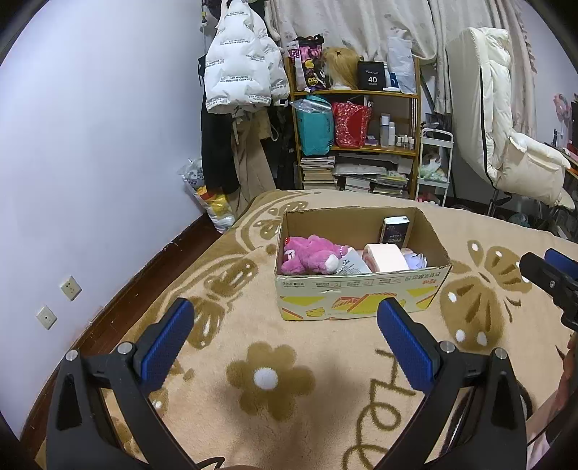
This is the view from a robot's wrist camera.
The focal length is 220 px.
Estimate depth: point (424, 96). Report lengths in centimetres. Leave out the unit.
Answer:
98.0
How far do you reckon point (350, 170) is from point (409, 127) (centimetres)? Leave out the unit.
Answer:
49.8
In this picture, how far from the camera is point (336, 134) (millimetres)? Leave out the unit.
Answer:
1105
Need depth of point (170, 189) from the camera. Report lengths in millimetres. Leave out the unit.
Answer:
1117
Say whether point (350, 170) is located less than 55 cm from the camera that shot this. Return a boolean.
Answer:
False
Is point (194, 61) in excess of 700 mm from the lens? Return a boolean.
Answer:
True
